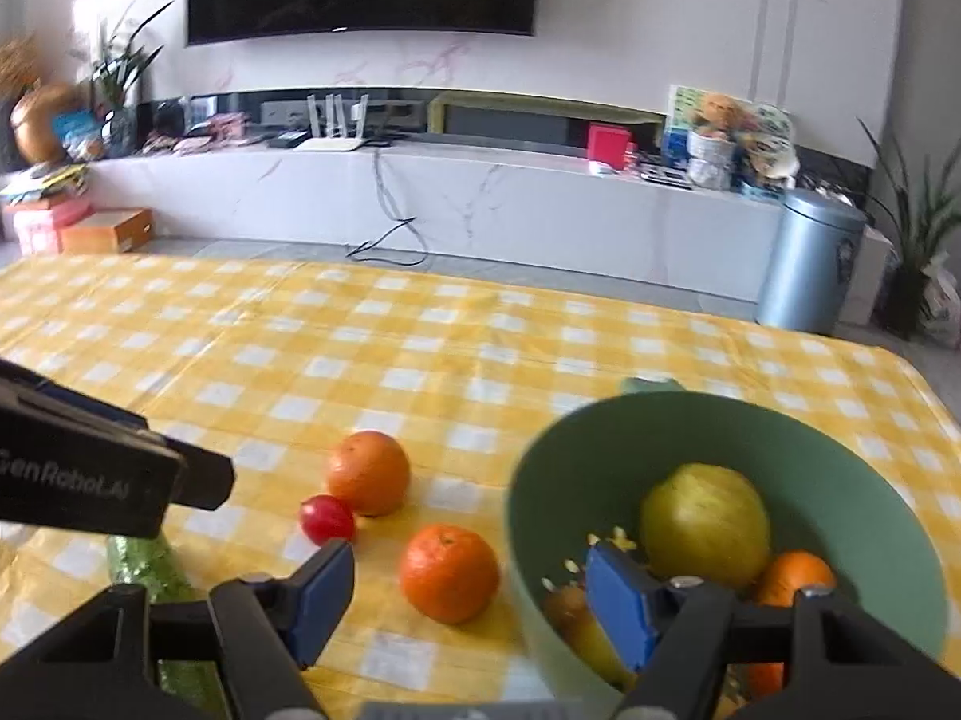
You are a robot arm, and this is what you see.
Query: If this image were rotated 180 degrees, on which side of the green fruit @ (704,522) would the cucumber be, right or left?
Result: Right.
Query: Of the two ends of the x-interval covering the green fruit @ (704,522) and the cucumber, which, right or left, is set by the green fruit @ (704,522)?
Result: Right.
